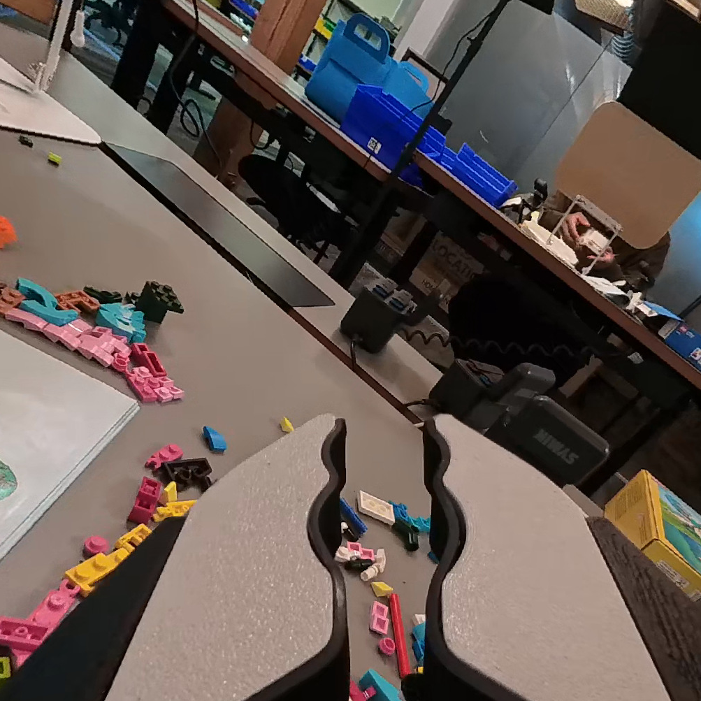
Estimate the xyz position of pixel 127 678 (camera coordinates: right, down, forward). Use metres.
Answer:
(-0.027, 0.040, 0.064)

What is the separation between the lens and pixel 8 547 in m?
0.190

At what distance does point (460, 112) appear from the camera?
3777 mm

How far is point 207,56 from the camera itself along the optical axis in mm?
2183

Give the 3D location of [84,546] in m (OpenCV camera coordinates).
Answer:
(-0.098, 0.075, 0.205)

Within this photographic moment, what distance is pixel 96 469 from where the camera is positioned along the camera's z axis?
0.242 m

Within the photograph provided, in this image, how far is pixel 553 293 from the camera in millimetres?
1708

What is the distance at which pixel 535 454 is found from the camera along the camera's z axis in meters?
0.429

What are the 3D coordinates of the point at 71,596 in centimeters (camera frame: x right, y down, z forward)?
(-9.3, 8.5, 18.3)

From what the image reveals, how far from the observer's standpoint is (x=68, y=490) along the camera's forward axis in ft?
0.739

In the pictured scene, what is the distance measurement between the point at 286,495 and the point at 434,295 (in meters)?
0.461

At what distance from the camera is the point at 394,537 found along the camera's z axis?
31.9 cm

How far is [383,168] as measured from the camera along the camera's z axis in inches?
70.87
